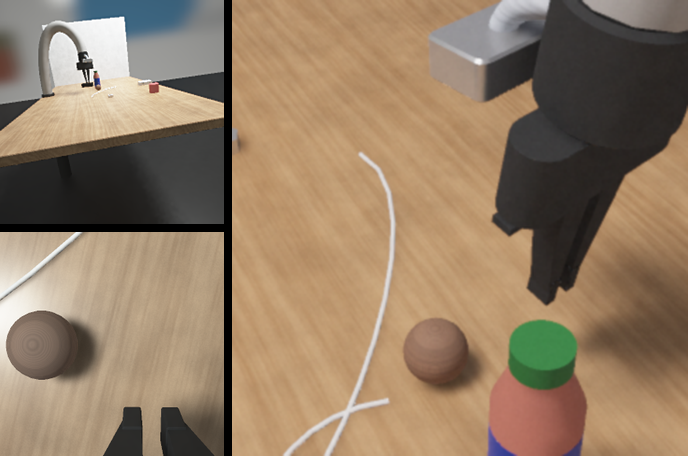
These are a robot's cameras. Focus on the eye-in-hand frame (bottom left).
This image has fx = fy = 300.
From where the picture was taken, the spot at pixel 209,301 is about 191 millimeters away.
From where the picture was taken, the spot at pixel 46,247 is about 196 millimeters away.
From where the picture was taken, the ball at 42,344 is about 156 millimeters away.
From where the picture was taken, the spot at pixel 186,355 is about 191 millimeters away.
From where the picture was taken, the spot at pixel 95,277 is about 195 millimeters away.
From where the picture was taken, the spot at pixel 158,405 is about 192 millimeters away.
